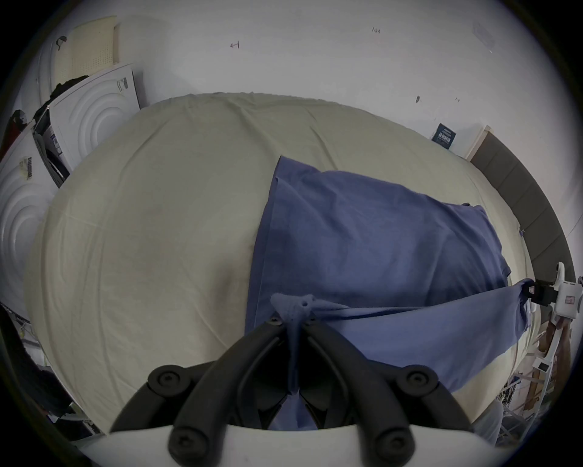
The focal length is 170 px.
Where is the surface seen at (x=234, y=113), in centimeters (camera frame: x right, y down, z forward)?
(-16.1, -34.2, 39.5)

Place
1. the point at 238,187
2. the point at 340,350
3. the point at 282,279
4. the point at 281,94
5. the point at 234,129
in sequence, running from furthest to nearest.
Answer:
the point at 281,94
the point at 234,129
the point at 238,187
the point at 282,279
the point at 340,350

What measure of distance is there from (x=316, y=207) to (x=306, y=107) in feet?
1.63

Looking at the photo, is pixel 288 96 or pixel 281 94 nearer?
pixel 288 96

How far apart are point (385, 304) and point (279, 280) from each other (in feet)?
0.38

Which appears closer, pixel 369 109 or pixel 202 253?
pixel 202 253

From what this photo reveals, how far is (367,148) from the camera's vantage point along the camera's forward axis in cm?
35.1

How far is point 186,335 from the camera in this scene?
122 millimetres

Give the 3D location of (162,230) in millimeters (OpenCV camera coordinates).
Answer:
(-158, -4, 175)

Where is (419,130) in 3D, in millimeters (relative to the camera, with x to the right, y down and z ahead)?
(773, -624, 729)

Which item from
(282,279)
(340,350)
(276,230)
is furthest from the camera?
(276,230)

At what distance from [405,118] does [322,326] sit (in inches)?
44.45

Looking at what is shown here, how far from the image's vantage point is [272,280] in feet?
0.52

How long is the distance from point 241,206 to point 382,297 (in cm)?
19.4

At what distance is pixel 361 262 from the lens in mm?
178

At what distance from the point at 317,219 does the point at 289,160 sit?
0.373 ft

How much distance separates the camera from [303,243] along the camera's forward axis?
0.18 m

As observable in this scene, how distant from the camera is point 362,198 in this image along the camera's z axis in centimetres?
22.8

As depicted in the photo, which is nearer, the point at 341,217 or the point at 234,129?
the point at 341,217

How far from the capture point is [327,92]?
26.12 inches

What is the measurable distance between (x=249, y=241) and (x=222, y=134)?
27.4cm

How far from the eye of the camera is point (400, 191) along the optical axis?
0.804 ft

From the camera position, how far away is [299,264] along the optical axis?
17.0 cm
